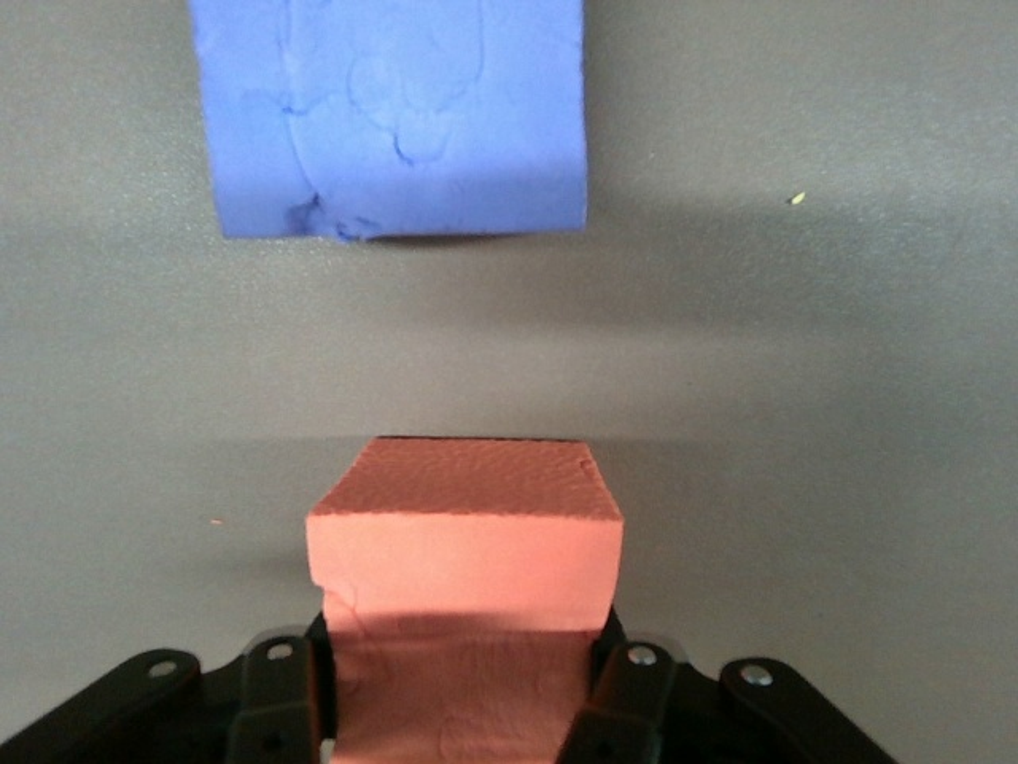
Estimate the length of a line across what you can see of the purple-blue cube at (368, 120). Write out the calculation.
Real span ≈ 6.0 cm
Edges: (204, 120), (584, 120)
Span in pixels = 584 - 204 = 380 px
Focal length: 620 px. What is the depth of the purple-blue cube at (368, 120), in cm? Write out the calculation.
Depth = focal length × real span / span in pixels = 620 × 6.0 / 380 = 9.8 cm
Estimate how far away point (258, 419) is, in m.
0.174
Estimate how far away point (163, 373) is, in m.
0.171
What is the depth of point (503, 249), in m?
0.162
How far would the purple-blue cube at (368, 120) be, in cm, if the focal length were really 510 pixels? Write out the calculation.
Depth = focal length × real span / span in pixels = 510 × 6.0 / 380 = 8.1 cm
